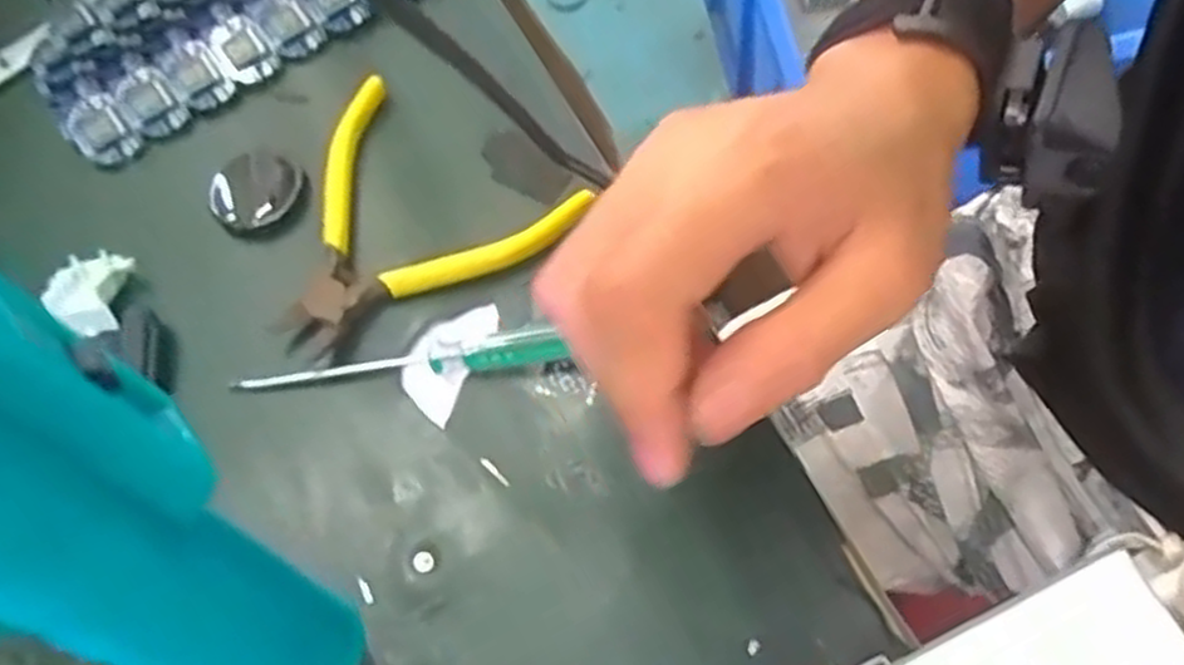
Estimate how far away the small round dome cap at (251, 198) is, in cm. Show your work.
Endpoints: (221, 225), (287, 159)
True span ≈ 3.8 cm
Apparent span = √((287 − 221)² + (225 − 159)²) = 93 px
Focal length ≈ 910 px
Distance from the camera = focal length × true span / apparent span = 910 × 3.8 / 93 = 37.2 cm
